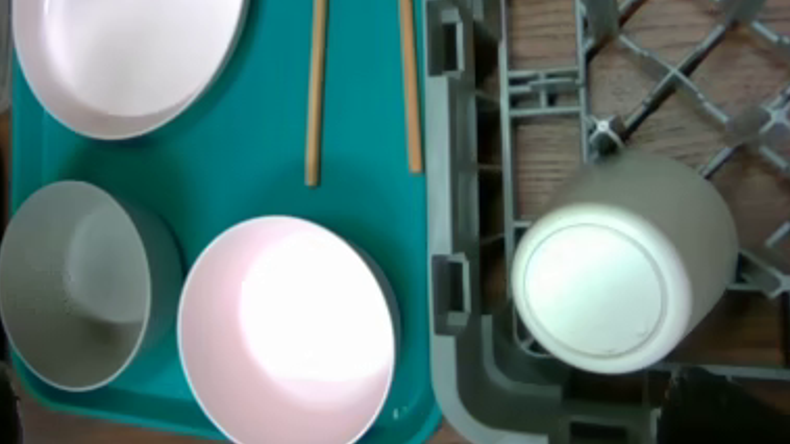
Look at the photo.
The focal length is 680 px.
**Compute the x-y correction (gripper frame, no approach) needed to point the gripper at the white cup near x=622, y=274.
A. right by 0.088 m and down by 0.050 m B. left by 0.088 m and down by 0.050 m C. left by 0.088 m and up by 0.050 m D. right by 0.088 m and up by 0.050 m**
A. right by 0.088 m and down by 0.050 m

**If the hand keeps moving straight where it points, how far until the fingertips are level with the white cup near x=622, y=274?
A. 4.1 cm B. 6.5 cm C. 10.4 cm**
C. 10.4 cm

